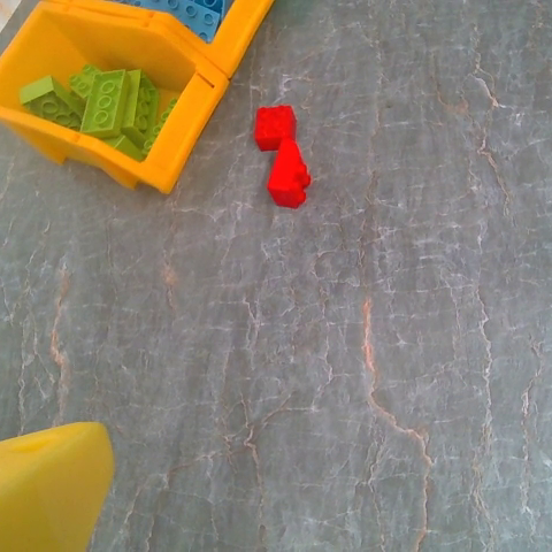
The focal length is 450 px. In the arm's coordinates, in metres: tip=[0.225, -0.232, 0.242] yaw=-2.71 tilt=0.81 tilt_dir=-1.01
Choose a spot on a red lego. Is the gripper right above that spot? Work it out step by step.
Red lego: pixel (276, 121)
Going straight down, the gripper lands at: (384, 443)
Offset right in the picture ≈ -0.078 m
Offset up in the picture ≈ 0.259 m
Picture right, in the arm's axes = (cos(yaw), sin(yaw)) = (cos(-2.71), sin(-2.71)) = (-0.908, -0.418)
Picture up, in the arm's axes = (-sin(yaw), cos(yaw)) = (0.418, -0.908)
Move = offset right × picture right + offset up × picture up = -0.078 × (-0.908, -0.418) + 0.259 × (0.418, -0.908) = (0.179, -0.203) m
Goal = tip + move = (0.225, -0.232) + (0.179, -0.203) = (0.404, -0.435) m
Length of the move = √(0.179² + (-0.203)²) = 0.271 m
Lined up (within 0.02 m)? 0.271 ≥ 0.02, so no
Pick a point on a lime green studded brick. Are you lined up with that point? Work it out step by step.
Lime green studded brick: pixel (101, 117)
Going straight down, the gripper lands at: (384, 443)
Offset right in the picture ≈ -0.228 m
Offset up in the picture ≈ 0.267 m
Picture right, in the arm's axes = (cos(yaw), sin(yaw)) = (cos(-2.71), sin(-2.71)) = (-0.908, -0.418)
Picture up, in the arm's axes = (-sin(yaw), cos(yaw)) = (0.418, -0.908)
Move = offset right × picture right + offset up × picture up = -0.228 × (-0.908, -0.418) + 0.267 × (0.418, -0.908) = (0.319, -0.147) m
Goal = tip + move = (0.225, -0.232) + (0.319, -0.147) = (0.544, -0.379) m
Length of the move = √(0.319² + (-0.147)²) = 0.351 m
Lined up (within 0.02 m)? 0.351 ≥ 0.02, so no
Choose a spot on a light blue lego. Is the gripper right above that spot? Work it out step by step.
Light blue lego: pixel (201, 20)
Going straight down, the gripper lands at: (384, 443)
Offset right in the picture ≈ -0.143 m
Offset up in the picture ≈ 0.357 m
Picture right, in the arm's axes = (cos(yaw), sin(yaw)) = (cos(-2.71), sin(-2.71)) = (-0.908, -0.418)
Picture up, in the arm's axes = (-sin(yaw), cos(yaw)) = (0.418, -0.908)
Move = offset right × picture right + offset up × picture up = -0.143 × (-0.908, -0.418) + 0.357 × (0.418, -0.908) = (0.279, -0.264) m
Goal = tip + move = (0.225, -0.232) + (0.279, -0.264) = (0.504, -0.496) m
Length of the move = √(0.279² + (-0.264)²) = 0.384 m
Lined up (within 0.02 m)? 0.384 ≥ 0.02, so no
